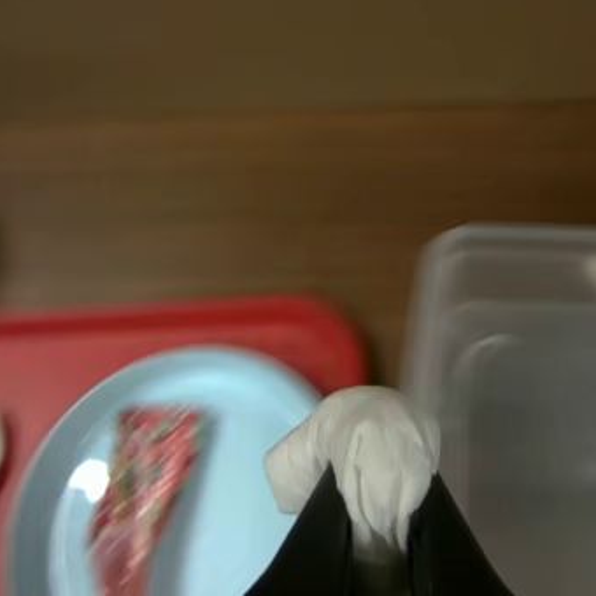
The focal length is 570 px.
What is the projected distance from the fingertips to the red tray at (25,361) along the approach direction?
8.8 inches forward.
How far across, left or right, is the red tray from the jaws?
8.7 inches to the left, more or less.
